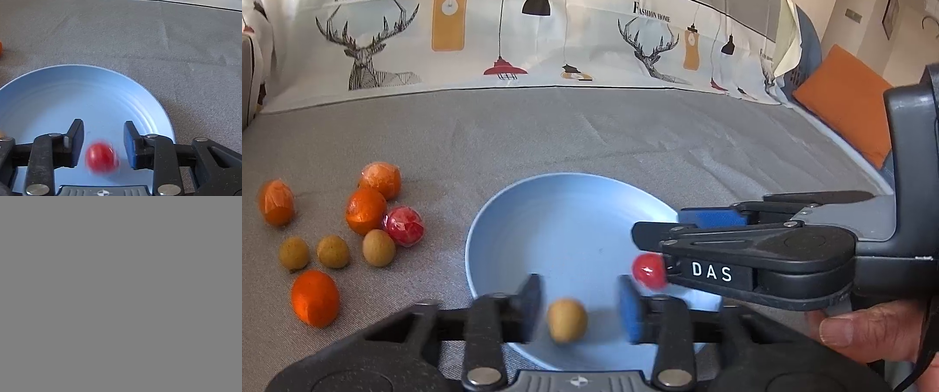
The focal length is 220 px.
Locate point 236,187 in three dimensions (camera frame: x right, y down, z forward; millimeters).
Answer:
(35, 28, 58)

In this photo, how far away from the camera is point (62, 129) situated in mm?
227

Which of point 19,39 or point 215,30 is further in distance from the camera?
point 215,30

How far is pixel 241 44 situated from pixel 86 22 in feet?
0.960

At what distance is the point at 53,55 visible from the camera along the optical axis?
0.311 metres

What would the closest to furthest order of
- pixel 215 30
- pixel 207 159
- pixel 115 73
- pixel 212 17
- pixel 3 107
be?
1. pixel 207 159
2. pixel 3 107
3. pixel 115 73
4. pixel 215 30
5. pixel 212 17

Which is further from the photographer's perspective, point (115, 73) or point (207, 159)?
point (115, 73)

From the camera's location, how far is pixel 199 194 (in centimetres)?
5.7

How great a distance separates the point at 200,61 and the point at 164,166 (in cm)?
28.1

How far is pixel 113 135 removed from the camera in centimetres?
22.8

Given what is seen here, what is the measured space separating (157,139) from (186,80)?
21.2 cm

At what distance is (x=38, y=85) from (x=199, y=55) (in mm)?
243

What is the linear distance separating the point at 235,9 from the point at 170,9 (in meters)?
0.182

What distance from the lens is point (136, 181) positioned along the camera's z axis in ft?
0.620

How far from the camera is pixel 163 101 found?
0.884ft

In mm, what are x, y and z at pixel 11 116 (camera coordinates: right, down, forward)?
(-119, 22, 224)

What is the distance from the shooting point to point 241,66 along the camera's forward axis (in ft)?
1.066

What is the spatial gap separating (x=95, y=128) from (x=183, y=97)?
119mm

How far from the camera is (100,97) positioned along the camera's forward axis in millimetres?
255

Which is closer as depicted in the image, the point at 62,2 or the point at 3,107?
the point at 3,107

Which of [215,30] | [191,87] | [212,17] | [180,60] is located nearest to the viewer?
[191,87]

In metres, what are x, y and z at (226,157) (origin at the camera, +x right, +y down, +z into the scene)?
(0.042, 0.025, 0.081)

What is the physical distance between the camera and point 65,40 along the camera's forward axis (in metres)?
0.338
